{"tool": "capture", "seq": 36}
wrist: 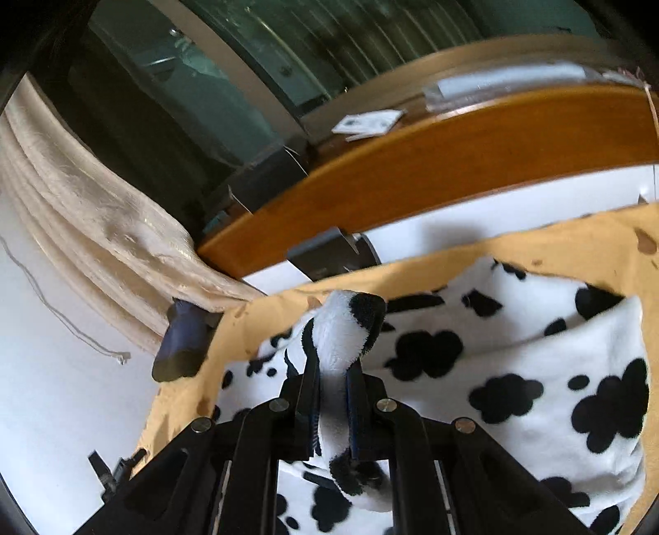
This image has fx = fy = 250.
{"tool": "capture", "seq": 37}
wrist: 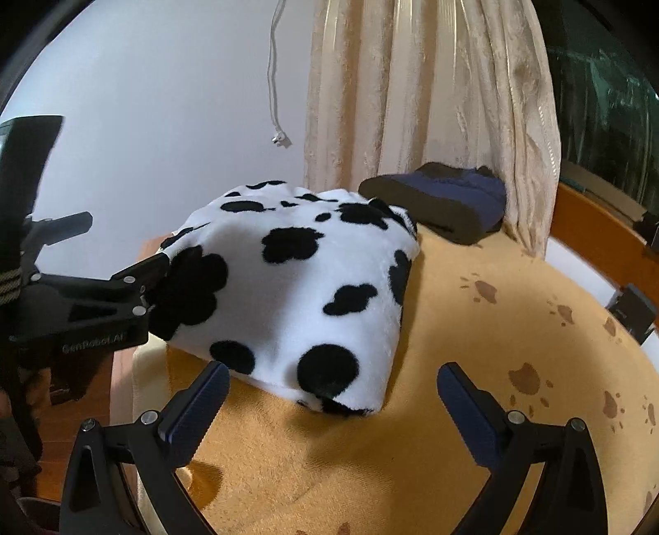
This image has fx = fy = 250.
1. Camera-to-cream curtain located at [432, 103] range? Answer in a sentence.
From the viewpoint of this photo, the cream curtain located at [432, 103] is 48.6 centimeters away.
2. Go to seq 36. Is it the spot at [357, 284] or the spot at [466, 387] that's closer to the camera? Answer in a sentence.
Of the spot at [357, 284] and the spot at [466, 387], nearest the camera position is the spot at [466, 387].
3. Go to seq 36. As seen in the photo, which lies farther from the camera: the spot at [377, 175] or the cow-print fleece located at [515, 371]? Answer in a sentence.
Of the two, the spot at [377, 175] and the cow-print fleece located at [515, 371], the farther is the spot at [377, 175].
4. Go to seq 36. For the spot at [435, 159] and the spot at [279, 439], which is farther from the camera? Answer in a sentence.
Of the spot at [435, 159] and the spot at [279, 439], the camera is farther from the spot at [435, 159].
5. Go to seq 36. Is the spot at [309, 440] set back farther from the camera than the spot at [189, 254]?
No
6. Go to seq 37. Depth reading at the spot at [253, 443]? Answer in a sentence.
The z-distance from the camera to the spot at [253, 443] is 11.3 centimeters.
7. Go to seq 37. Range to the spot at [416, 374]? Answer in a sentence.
Relative to the camera, the spot at [416, 374] sits at a depth of 16.3 centimeters.
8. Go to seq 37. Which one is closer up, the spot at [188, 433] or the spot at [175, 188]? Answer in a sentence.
Comparing the spot at [188, 433] with the spot at [175, 188], the nearer to the camera is the spot at [188, 433].
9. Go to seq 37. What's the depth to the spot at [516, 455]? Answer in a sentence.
The distance from the camera to the spot at [516, 455] is 4.3 centimeters.
